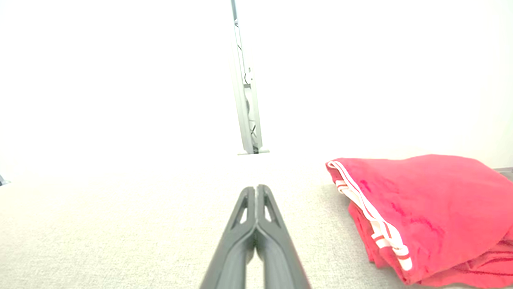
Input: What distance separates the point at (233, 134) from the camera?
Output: 79.6 cm
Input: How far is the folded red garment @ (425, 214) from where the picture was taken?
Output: 21.9 cm
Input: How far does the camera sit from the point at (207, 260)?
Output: 25.6 cm
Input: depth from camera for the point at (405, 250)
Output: 18.6 cm
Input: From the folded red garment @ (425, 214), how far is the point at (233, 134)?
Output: 63.5 cm
